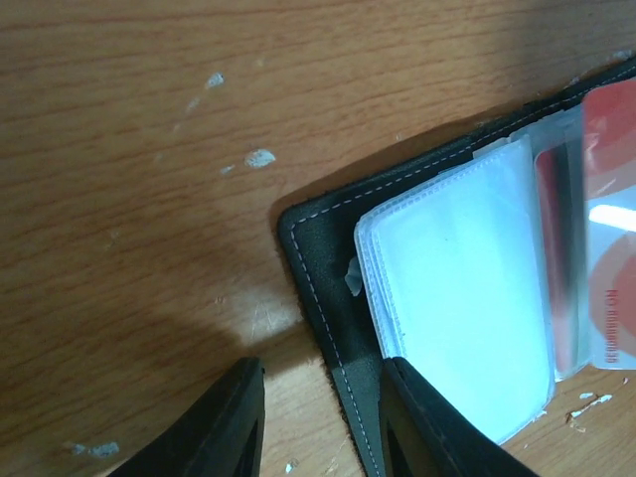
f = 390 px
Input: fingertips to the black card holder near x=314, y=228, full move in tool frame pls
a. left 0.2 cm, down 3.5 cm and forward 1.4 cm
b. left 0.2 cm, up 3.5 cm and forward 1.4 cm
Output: b
